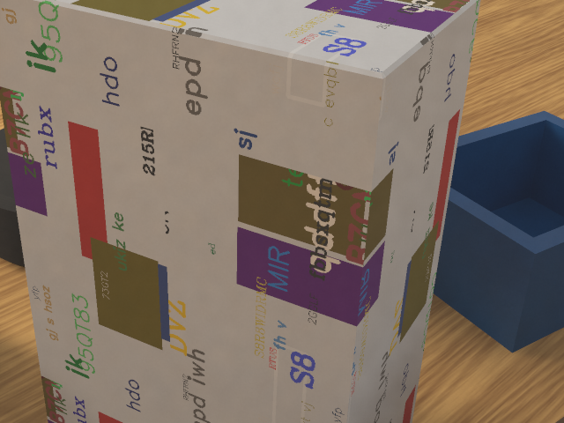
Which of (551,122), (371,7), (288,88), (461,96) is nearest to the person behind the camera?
(288,88)

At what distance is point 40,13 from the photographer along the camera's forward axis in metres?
0.190

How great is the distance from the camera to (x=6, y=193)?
345mm

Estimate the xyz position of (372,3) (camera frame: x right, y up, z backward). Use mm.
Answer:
(21, 49, -194)

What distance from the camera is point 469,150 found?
14.91 inches

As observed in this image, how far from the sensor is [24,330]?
32.4 centimetres

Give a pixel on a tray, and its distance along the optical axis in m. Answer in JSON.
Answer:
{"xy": [494, 252], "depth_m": 0.317}

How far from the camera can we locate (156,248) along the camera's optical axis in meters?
0.206

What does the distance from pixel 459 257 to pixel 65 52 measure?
0.643 feet

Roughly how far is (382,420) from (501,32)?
492 millimetres

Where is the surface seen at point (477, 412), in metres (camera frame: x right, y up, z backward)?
(0.069, -0.072, -0.295)

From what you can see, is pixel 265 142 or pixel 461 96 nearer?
pixel 265 142

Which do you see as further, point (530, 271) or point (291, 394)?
point (530, 271)

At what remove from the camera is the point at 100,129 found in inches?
7.75

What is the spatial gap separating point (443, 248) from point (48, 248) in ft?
0.570

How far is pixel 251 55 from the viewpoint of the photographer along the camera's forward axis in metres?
0.167

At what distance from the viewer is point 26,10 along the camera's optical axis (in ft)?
0.628

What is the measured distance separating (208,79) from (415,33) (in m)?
0.045
